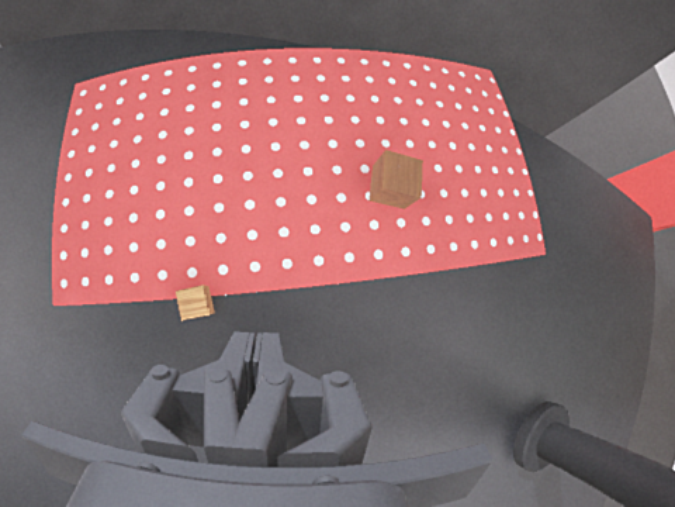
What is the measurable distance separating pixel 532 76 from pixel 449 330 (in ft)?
2.404

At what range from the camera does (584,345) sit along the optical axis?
1.088 ft

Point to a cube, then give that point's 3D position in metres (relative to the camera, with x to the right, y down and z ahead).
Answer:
[397, 179], at (0.051, -0.061, 0.254)

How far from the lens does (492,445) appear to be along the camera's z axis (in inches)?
11.13

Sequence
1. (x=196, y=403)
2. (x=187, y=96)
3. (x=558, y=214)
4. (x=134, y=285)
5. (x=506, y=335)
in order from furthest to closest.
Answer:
(x=558, y=214), (x=506, y=335), (x=187, y=96), (x=134, y=285), (x=196, y=403)

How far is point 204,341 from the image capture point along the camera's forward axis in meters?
0.238

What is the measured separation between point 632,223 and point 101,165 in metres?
0.795

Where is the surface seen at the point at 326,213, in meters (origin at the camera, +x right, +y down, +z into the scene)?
(-0.009, -0.035, 0.274)

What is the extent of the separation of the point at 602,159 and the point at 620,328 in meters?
1.583

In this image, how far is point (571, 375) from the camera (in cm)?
32.1

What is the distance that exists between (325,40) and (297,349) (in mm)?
738

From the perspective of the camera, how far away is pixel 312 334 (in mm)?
258

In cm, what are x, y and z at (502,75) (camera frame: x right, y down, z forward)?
(44.2, -44.9, 64.7)

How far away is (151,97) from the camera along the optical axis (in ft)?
0.832

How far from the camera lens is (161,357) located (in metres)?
0.227

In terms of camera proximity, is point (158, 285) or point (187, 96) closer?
point (158, 285)

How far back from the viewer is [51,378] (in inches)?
7.67

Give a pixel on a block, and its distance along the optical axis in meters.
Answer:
(194, 302), 0.218 meters

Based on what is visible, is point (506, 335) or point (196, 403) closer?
point (196, 403)
